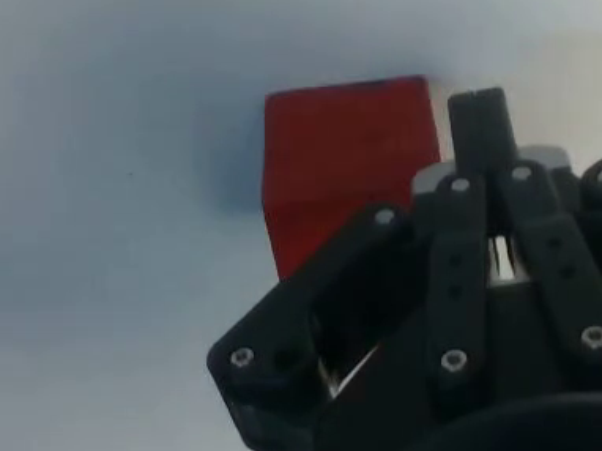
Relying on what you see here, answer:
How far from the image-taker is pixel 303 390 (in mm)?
161

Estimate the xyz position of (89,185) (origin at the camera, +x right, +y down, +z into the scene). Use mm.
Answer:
(-68, -13, 316)

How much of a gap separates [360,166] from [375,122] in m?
0.02

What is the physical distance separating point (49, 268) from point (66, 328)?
0.03 m

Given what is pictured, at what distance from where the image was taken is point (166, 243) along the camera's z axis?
33.4 centimetres

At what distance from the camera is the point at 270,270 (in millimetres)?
344

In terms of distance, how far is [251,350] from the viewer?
166mm

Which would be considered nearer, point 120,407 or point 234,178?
point 234,178

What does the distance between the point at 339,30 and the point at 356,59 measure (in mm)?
11

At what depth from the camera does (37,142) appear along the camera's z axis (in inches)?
11.95

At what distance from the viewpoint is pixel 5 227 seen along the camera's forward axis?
32.9 centimetres

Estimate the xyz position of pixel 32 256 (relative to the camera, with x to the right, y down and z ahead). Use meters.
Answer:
(-0.092, 0.011, 0.339)

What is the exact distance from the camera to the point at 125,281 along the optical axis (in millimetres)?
348

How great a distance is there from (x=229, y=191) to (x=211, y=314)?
0.06 m

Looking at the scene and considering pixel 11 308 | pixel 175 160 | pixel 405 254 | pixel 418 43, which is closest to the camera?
pixel 405 254

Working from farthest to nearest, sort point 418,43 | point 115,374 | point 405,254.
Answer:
1. point 115,374
2. point 418,43
3. point 405,254

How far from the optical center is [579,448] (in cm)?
11.1

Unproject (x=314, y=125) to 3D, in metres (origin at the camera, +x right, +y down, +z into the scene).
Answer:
(0.004, -0.028, 0.267)

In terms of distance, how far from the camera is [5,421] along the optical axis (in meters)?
0.41

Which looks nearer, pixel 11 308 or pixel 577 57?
pixel 577 57

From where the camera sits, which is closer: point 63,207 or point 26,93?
point 26,93

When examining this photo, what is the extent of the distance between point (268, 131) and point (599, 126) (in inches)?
4.25

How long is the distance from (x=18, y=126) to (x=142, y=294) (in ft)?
0.27
